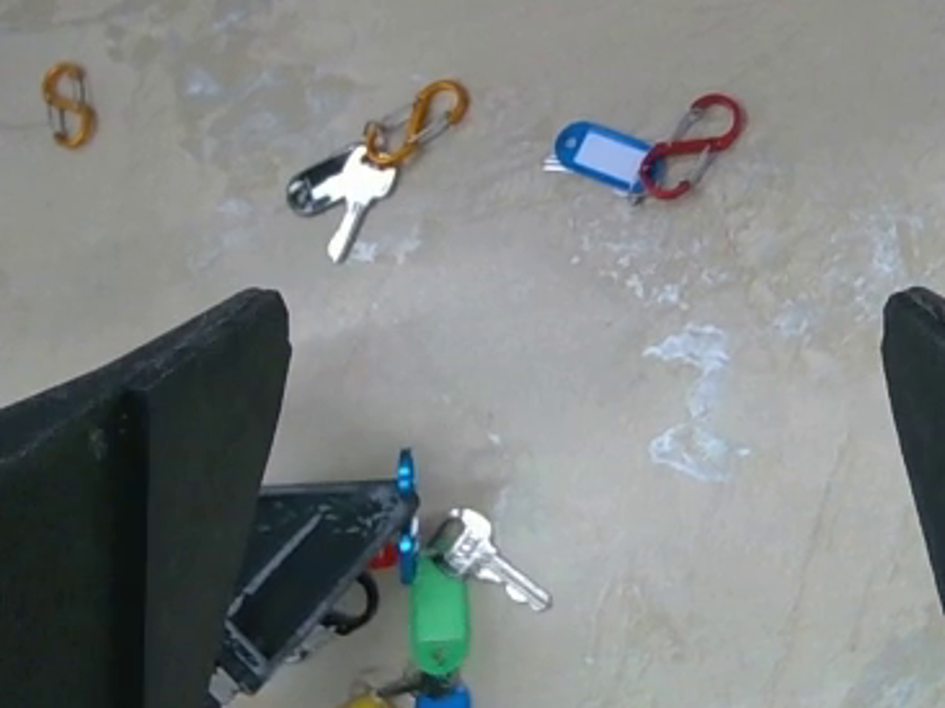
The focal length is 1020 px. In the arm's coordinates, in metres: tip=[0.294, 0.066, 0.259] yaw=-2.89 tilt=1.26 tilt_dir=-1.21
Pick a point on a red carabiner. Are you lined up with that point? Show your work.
Red carabiner: at (708, 145)
Where the gripper would land if lowered straight down: (801, 469)
Error right in the image ≈ -0.027 m
Error up in the image ≈ 0.127 m
Image right, in the arm's axes = (cos(yaw), sin(yaw)) = (cos(-2.89), sin(-2.89)) = (-0.969, -0.249)
Image up, in the arm's axes = (-sin(yaw), cos(yaw)) = (0.249, -0.969)
Move = error right · image right + error up · image up = -0.027 · (-0.969, -0.249) + 0.127 · (0.249, -0.969) = (0.058, -0.116) m
New position = tip + move = (0.294, 0.066) + (0.058, -0.116) = (0.352, -0.050) m
Distance to move = √(0.058² + (-0.116)²) = 0.130 m
Lined up (within 0.02 m)? 0.130 ≥ 0.02, so no
